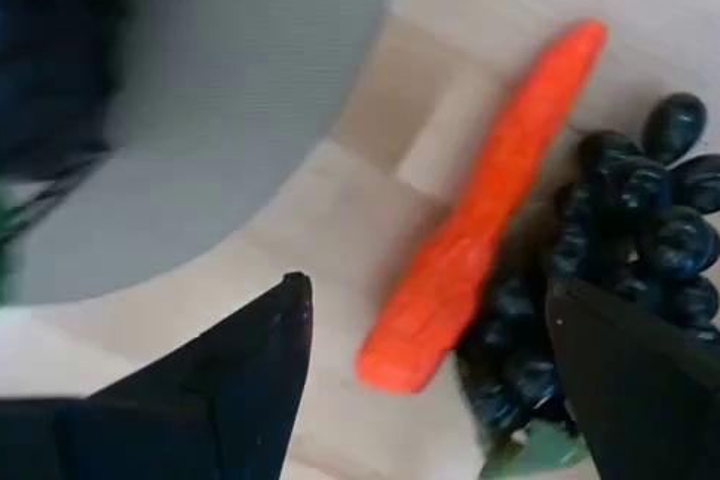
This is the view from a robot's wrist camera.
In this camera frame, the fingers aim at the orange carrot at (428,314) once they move down.
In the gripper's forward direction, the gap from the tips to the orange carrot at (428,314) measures 0.051 meters.
